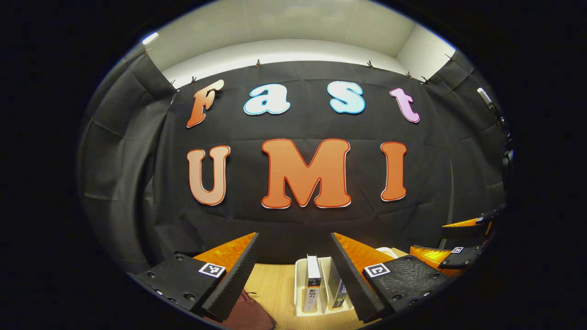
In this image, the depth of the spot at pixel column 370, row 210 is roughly 57.0 centimeters.
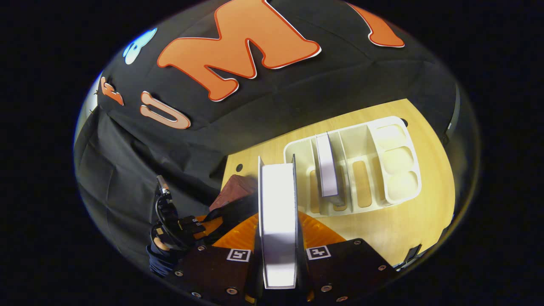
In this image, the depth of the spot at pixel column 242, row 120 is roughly 50.2 centimeters.
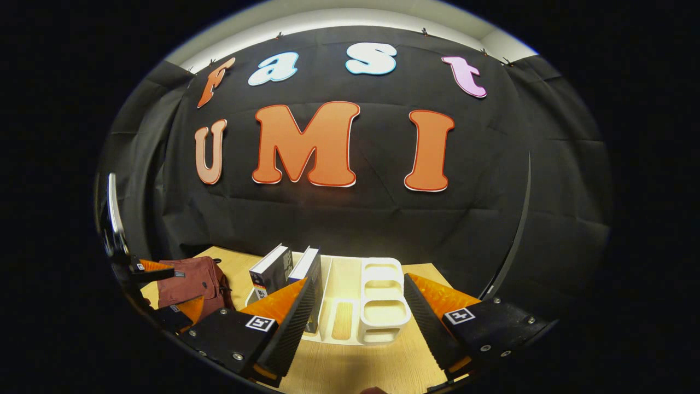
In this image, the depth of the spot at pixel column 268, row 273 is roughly 27.6 centimeters.
